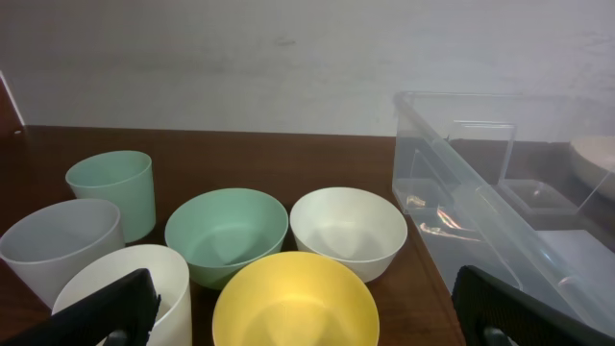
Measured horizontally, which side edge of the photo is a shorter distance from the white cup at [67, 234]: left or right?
left
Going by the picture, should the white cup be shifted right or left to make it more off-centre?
left
